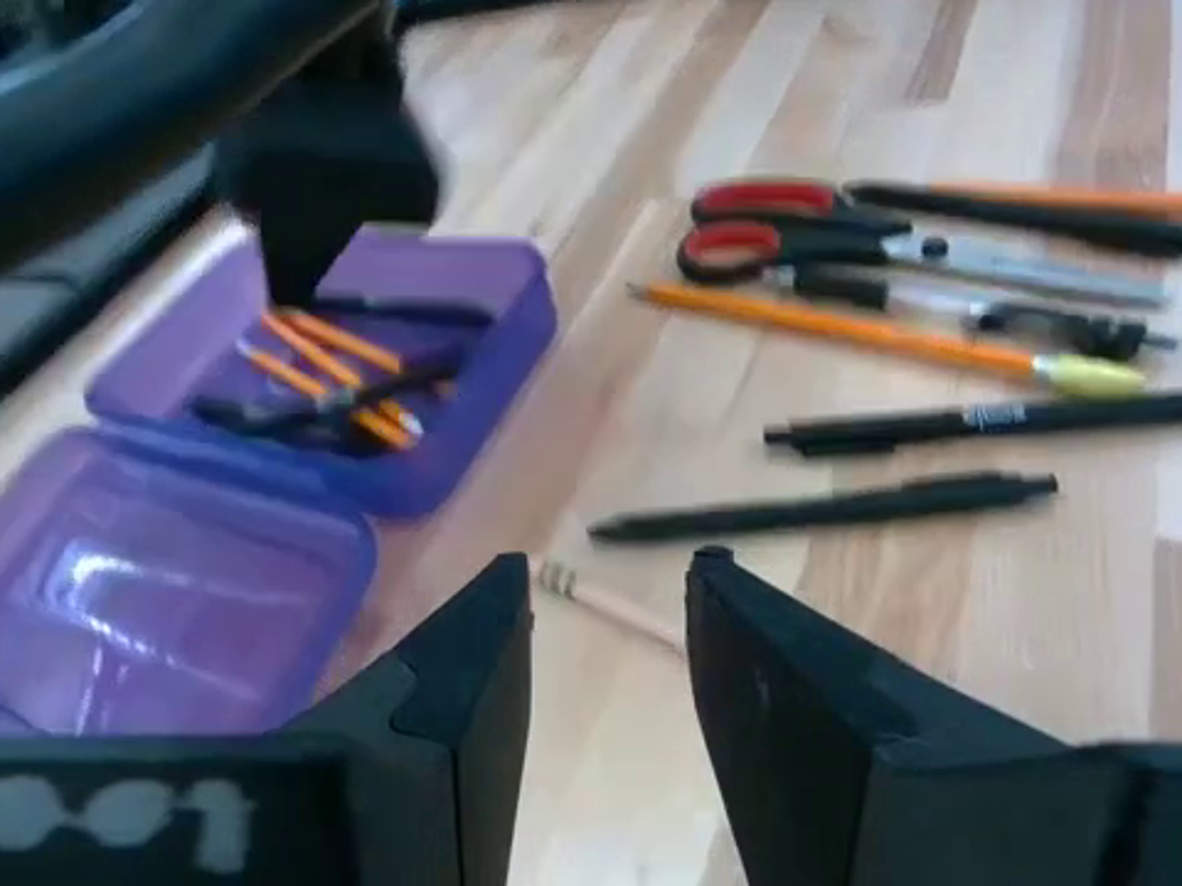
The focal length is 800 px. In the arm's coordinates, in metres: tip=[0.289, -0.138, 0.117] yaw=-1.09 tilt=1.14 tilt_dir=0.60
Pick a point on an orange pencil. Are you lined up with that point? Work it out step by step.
Orange pencil: pixel (1082, 377)
Spot straight below the gripper: (713, 876)
Error right in the picture ≈ 0.141 m
Error up in the picture ≈ 0.135 m
Picture right, in the arm's axes = (cos(yaw), sin(yaw)) = (cos(-1.09), sin(-1.09)) = (0.462, -0.887)
Picture up, in the arm's axes = (-sin(yaw), cos(yaw)) = (0.887, 0.462)
Move = error right * picture right + error up * picture up = 0.141 * (0.462, -0.887) + 0.135 * (0.887, 0.462) = (0.185, -0.063) m
Target = tip + move = (0.289, -0.138) + (0.185, -0.063) = (0.474, -0.201) m
Distance to move = sqrt(0.185^2 + (-0.063)^2) = 0.195 m
Lined up (within 0.02 m)? 0.195 >= 0.02, so no
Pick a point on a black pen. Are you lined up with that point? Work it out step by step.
Black pen: pixel (949, 493)
Spot straight below the gripper: (713, 876)
Error right in the picture ≈ 0.088 m
Error up in the picture ≈ 0.100 m
Picture right, in the arm's axes = (cos(yaw), sin(yaw)) = (cos(-1.09), sin(-1.09)) = (0.462, -0.887)
Picture up, in the arm's axes = (-sin(yaw), cos(yaw)) = (0.887, 0.462)
Move = error right * picture right + error up * picture up = 0.088 * (0.462, -0.887) + 0.100 * (0.887, 0.462) = (0.129, -0.032) m
Target = tip + move = (0.289, -0.138) + (0.129, -0.032) = (0.418, -0.170) m
Distance to move = sqrt(0.129^2 + (-0.032)^2) = 0.133 m
Lined up (within 0.02 m)? 0.133 >= 0.02, so no
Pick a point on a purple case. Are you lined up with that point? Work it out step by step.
Purple case: pixel (139, 601)
Spot straight below the gripper: (713, 876)
Error right in the picture ≈ -0.219 m
Error up in the picture ≈ 0.122 m
Picture right, in the arm's axes = (cos(yaw), sin(yaw)) = (cos(-1.09), sin(-1.09)) = (0.462, -0.887)
Picture up, in the arm's axes = (-sin(yaw), cos(yaw)) = (0.887, 0.462)
Move = error right * picture right + error up * picture up = -0.219 * (0.462, -0.887) + 0.122 * (0.887, 0.462) = (0.007, 0.251) m
Target = tip + move = (0.289, -0.138) + (0.007, 0.251) = (0.296, 0.113) m
Distance to move = sqrt(0.007^2 + 0.251^2) = 0.251 m
Lined up (within 0.02 m)? 0.251 >= 0.02, so no
